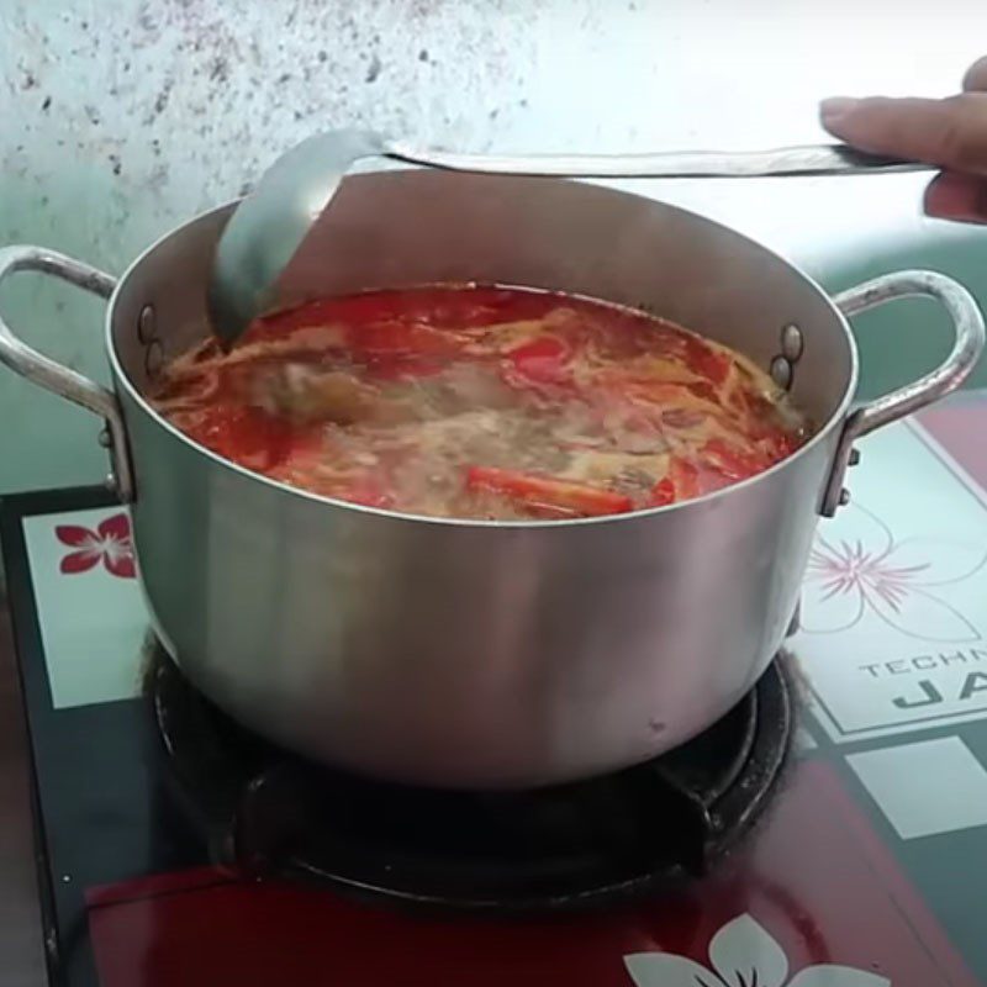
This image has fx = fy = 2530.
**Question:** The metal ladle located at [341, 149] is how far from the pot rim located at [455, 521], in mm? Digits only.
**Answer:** 194

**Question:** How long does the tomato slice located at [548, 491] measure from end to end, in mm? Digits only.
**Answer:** 57

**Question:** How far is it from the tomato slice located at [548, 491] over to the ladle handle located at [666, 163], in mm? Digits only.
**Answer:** 124

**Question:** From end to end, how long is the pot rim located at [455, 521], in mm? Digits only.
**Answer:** 229

